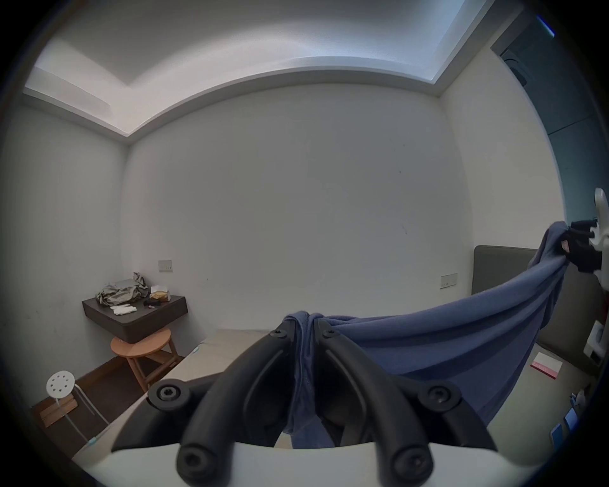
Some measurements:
- How far back from the lens is pixel (281, 120) in mm?
- ~1089 mm
- how far away is pixel (206, 235) from pixel (249, 234)
Measure in mm.
- ~340 mm
- How far from the camera would you say pixel (249, 234) is in mm?
- ~1130 mm
- distance from pixel (194, 248) to pixel (219, 101) in mm?
- ~1255 mm
